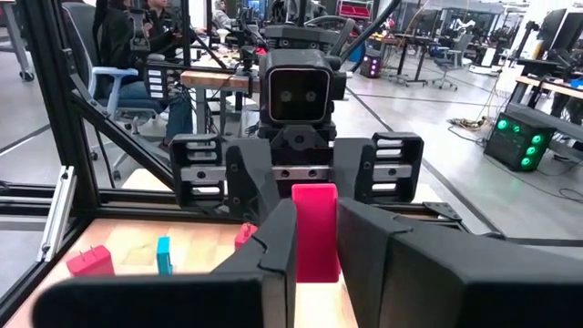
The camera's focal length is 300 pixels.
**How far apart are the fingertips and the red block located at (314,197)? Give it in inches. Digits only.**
0.4

